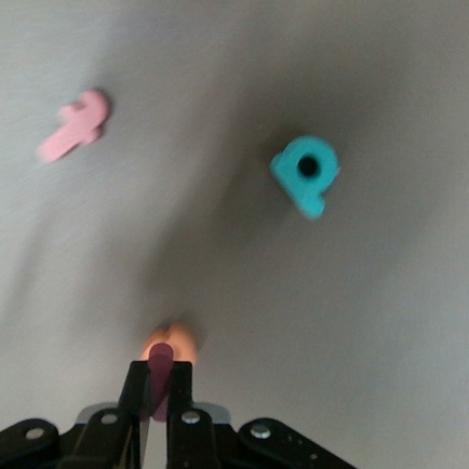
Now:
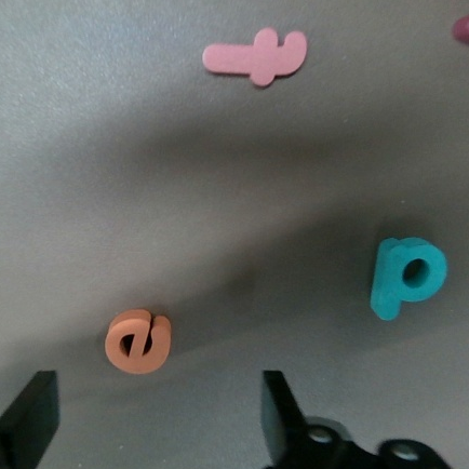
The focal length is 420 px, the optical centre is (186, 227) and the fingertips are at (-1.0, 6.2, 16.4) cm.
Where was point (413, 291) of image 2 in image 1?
[319, 180]
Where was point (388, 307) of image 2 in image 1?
[311, 204]
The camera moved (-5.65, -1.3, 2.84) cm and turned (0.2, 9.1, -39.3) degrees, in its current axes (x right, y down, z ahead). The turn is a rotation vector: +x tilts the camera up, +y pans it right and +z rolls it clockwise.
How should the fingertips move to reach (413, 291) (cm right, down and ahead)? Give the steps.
In image 1: (319, 180)
Lens distortion: small
Without the rotation = (319, 180) rotated by (-0.2, -9.1, 39.3) degrees = (253, 253)
Shift in x = 253 - 413 = -160 px
Pixels from centre = 253 - 186 = 67 px
Depth = (focal length × move right - pixels from centre × move ahead) / shift = (420 × (-5.65) - 67 × 2.84) / (-160) = (-2373 - 190.28) / (-160) = -2563.28 / (-160) = 16.0 cm
Right of the camera = (x - centre x) × depth / focal length = (413 - 186) × 16.0 / 420 = 8.6 cm
Down from the camera = (y - centre y) × depth / focal length = (291 - 227) × 16.0 / 420 = 2.4 cm
Offset = (right, down, depth) - fingertips = (8.6, 2.4, 16.0) - (-1.0, 6.2, 16.4) = (9.6, -3.8, -0.4) cm
If I closed now, would that point be between the fingertips? no
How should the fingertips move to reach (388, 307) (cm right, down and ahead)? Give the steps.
In image 1: (311, 204)
Lens distortion: small
Without the rotation = (311, 204) rotated by (-0.2, -9.1, 39.3) degrees = (232, 266)
Shift in x = 232 - 388 = -156 px
Pixels from centre = 232 - 186 = 46 px
Depth = (focal length × move right - pixels from centre × move ahead) / shift = (420 × (-5.65) - 46 × 2.84) / (-156) = (-2373 - 130.64) / (-156) = -2503.64 / (-156) = 16.0 cm
Right of the camera = (x - centre x) × depth / focal length = (388 - 186) × 16.0 / 420 = 7.7 cm
Down from the camera = (y - centre y) × depth / focal length = (307 - 227) × 16.0 / 420 = 3.0 cm
Offset = (right, down, depth) - fingertips = (7.7, 3.0, 16.0) - (-1.0, 6.2, 16.4) = (8.7, -3.2, -0.4) cm
If I closed now, would that point be between the fingertips? no
